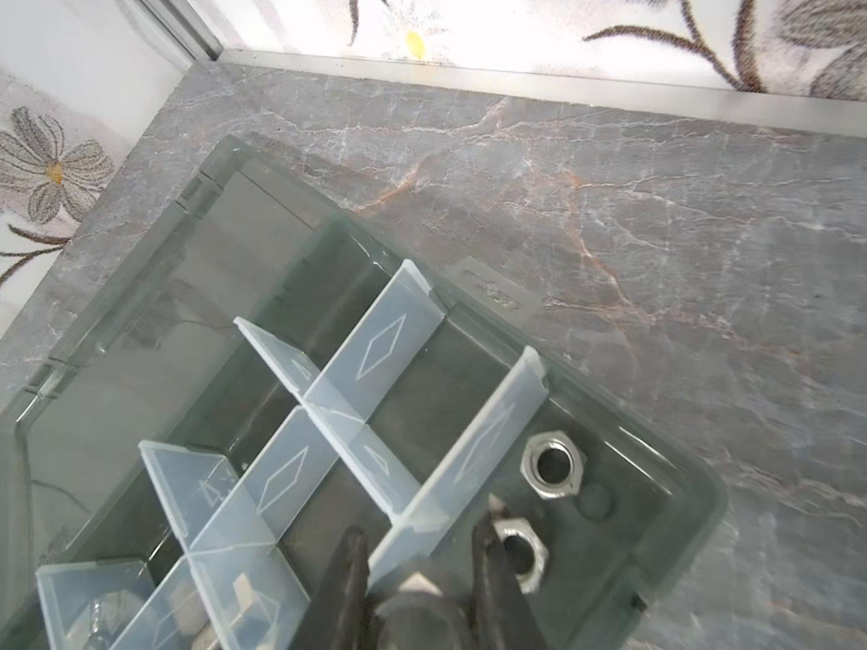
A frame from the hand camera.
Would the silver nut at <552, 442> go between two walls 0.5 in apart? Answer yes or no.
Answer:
No
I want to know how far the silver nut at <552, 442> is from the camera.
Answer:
~17.7 cm
